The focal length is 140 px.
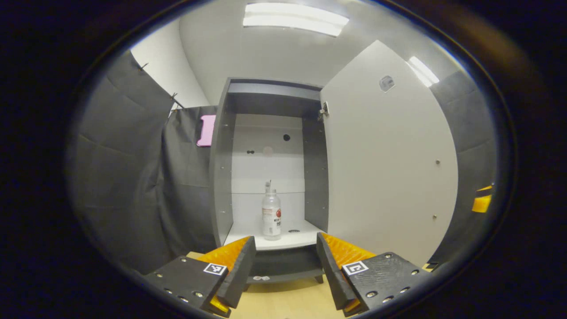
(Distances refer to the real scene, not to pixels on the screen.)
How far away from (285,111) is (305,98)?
7.69 inches

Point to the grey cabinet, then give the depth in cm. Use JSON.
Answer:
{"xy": [221, 177], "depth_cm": 43.7}

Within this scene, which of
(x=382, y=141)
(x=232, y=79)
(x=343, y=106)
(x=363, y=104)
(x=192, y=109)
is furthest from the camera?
(x=192, y=109)

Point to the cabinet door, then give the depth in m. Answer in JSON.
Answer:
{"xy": [390, 163], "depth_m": 0.223}

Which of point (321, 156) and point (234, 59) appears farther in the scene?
point (234, 59)

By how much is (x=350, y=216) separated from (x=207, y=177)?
3.088 ft

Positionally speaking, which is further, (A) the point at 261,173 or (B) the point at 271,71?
(B) the point at 271,71

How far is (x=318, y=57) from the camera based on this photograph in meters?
1.540

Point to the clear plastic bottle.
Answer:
(270, 215)

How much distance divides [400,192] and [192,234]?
3.789 ft

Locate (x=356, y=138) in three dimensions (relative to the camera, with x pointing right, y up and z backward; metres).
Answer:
(0.190, 0.069, -0.325)

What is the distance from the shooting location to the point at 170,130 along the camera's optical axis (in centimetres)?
92.0

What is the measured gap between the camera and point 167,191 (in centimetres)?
76.8

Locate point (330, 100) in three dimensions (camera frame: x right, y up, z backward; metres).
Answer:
(0.168, 0.245, -0.437)

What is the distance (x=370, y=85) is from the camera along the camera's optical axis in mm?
251

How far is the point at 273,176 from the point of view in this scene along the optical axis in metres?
0.686

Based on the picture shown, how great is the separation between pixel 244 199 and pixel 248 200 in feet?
0.060

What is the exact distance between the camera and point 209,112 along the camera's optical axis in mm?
1113

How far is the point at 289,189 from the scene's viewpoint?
2.263 feet

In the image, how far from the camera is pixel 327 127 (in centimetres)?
45.9
